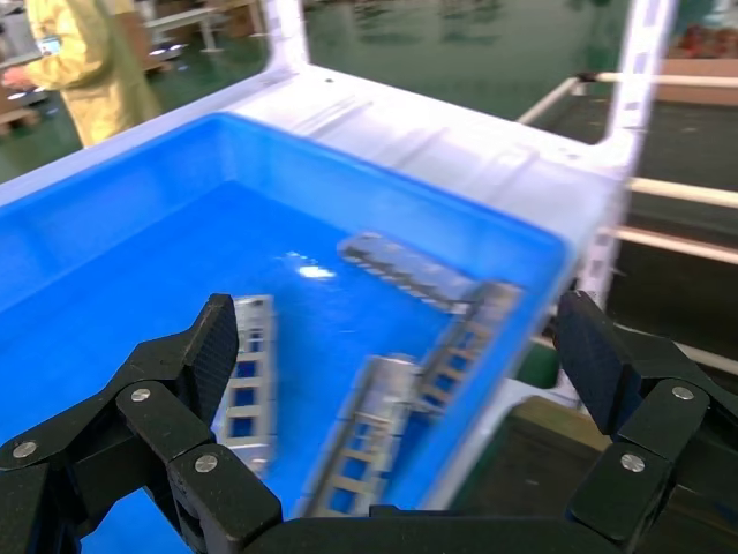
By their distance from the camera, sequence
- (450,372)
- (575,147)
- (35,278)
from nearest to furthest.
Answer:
(450,372)
(35,278)
(575,147)

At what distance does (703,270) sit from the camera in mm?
1378

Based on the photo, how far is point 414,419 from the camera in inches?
11.79

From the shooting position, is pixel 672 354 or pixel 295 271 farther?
pixel 295 271

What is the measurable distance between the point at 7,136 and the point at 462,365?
4.196m

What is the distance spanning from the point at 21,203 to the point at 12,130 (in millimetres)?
4022

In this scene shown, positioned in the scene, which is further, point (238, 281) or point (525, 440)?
point (525, 440)

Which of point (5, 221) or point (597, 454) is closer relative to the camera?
point (5, 221)

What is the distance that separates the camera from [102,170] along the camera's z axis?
1.366 feet

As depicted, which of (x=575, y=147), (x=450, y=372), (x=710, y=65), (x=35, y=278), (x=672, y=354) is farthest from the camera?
(x=710, y=65)

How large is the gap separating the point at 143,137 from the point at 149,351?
0.530 m

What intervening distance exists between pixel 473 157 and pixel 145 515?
1.566 ft

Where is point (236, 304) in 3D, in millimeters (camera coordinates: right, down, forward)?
(-97, 20, 368)

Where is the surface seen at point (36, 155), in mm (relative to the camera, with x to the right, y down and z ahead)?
(-2200, -805, 3286)

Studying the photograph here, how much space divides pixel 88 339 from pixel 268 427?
17.4cm

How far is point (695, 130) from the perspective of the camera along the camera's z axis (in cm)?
124.0

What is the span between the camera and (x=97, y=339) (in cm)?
36.9

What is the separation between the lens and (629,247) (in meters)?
1.473

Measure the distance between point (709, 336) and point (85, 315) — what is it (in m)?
1.312

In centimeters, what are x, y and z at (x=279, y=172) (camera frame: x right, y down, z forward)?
(-8.6, -10.0, 48.1)

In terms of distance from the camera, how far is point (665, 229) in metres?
0.979

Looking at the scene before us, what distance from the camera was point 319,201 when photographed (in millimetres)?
467

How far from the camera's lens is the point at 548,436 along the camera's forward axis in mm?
597
